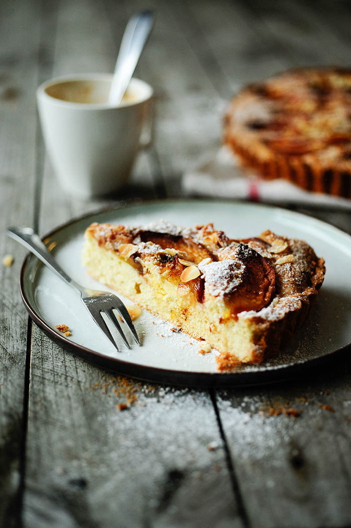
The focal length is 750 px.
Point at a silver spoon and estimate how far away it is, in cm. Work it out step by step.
Location: (130, 52)
Edge pixels: (111, 105), (146, 9)
Size in pixels = sqrt((146 - 111)**2 + (105 - 9)**2) = 102 px
True size ~ 6.7 cm
Distance = focal length * true size / size in pixels = 750 * 6.7 / 102 = 49.3 cm
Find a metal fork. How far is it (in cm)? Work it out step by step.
Location: (86, 294)
Edge pixels: (14, 227), (139, 341)
Size in pixels = sqrt((139 - 14)**2 + (341 - 227)**2) = 169 px
True size ~ 7.9 cm
Distance = focal length * true size / size in pixels = 750 * 7.9 / 169 = 35.1 cm
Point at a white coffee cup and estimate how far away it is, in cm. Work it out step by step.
Location: (93, 131)
Edge pixels: (89, 73), (98, 195)
Size in pixels = sqrt((98 - 89)**2 + (195 - 73)**2) = 122 px
True size ~ 7.7 cm
Distance = focal length * true size / size in pixels = 750 * 7.7 / 122 = 47.3 cm
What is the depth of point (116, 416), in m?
0.307
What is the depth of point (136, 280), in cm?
36.7
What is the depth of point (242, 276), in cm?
33.7
